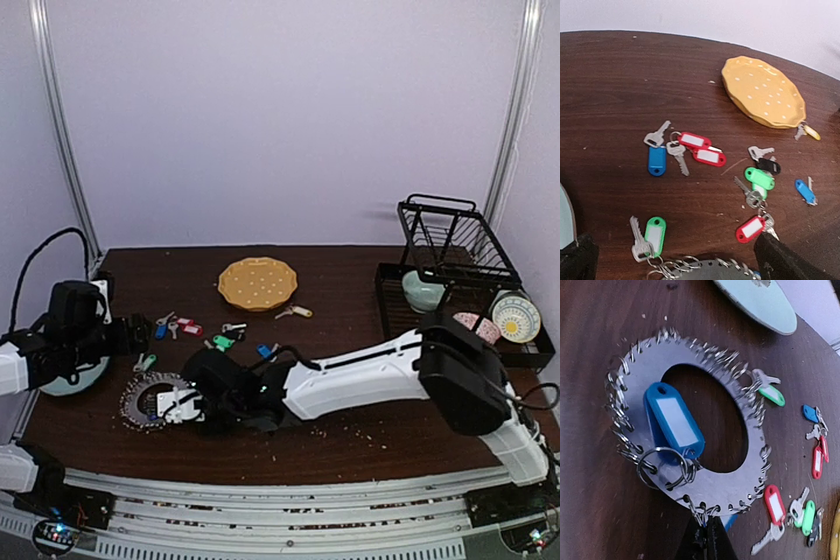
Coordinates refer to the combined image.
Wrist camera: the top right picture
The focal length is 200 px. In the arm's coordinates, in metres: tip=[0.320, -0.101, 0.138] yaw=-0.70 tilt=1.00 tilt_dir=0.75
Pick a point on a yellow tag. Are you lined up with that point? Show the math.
Yellow tag: pixel (811, 133)
Where the gripper would land, going straight down: (658, 250)
Offset right in the picture ≈ 0.306 m
Offset up in the picture ≈ 0.200 m
Picture right, in the arm's axes = (cos(yaw), sin(yaw)) = (cos(-0.70), sin(-0.70)) = (0.765, -0.644)
Picture up, in the arm's axes = (-sin(yaw), cos(yaw)) = (0.644, 0.765)
Move = offset right · picture right + offset up · picture up = 0.306 · (0.765, -0.644) + 0.200 · (0.644, 0.765) = (0.363, -0.044) m
Target = tip + move = (0.320, -0.101) + (0.363, -0.044) = (0.683, -0.145) m
Length of the move = √(0.363² + (-0.044)²) = 0.366 m
Lined up (within 0.02 m)? 0.366 ≥ 0.02, so no
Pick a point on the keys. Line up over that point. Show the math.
Keys: pixel (684, 149)
Where the gripper would land, going straight down: (658, 250)
Offset right in the picture ≈ 0.032 m
Offset up in the picture ≈ 0.137 m
Picture right, in the arm's axes = (cos(yaw), sin(yaw)) = (cos(-0.70), sin(-0.70)) = (0.765, -0.644)
Picture up, in the arm's axes = (-sin(yaw), cos(yaw)) = (0.644, 0.765)
Move = offset right · picture right + offset up · picture up = 0.032 · (0.765, -0.644) + 0.137 · (0.644, 0.765) = (0.113, 0.084) m
Target = tip + move = (0.320, -0.101) + (0.113, 0.084) = (0.433, -0.017) m
Length of the move = √(0.113² + 0.084²) = 0.141 m
Lined up to begin with (within 0.02 m)? 0.141 ≥ 0.02, so no
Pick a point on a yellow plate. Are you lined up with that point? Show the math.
Yellow plate: pixel (763, 90)
Where the gripper would land, going straight down: (658, 250)
Offset right in the picture ≈ 0.201 m
Offset up in the picture ≈ 0.287 m
Picture right, in the arm's axes = (cos(yaw), sin(yaw)) = (cos(-0.70), sin(-0.70)) = (0.765, -0.644)
Picture up, in the arm's axes = (-sin(yaw), cos(yaw)) = (0.644, 0.765)
Move = offset right · picture right + offset up · picture up = 0.201 · (0.765, -0.644) + 0.287 · (0.644, 0.765) = (0.339, 0.090) m
Target = tip + move = (0.320, -0.101) + (0.339, 0.090) = (0.659, -0.011) m
Length of the move = √(0.339² + 0.090²) = 0.351 m
Lined up (within 0.02 m)? 0.351 ≥ 0.02, so no
